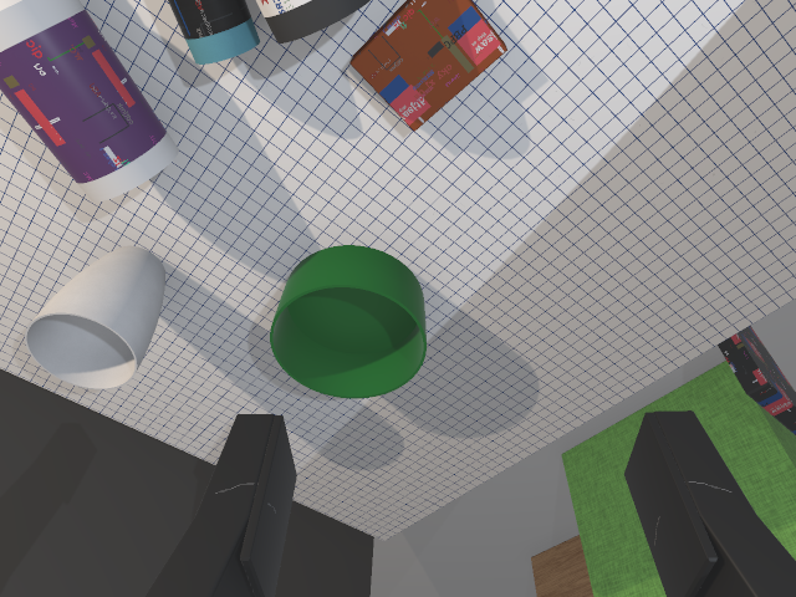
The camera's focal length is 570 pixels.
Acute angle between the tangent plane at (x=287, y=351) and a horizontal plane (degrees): 89
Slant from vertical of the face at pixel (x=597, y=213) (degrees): 90
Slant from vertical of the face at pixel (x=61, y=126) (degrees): 88
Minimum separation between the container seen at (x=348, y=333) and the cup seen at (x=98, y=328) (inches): 3.6
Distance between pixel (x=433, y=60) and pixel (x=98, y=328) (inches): 13.7
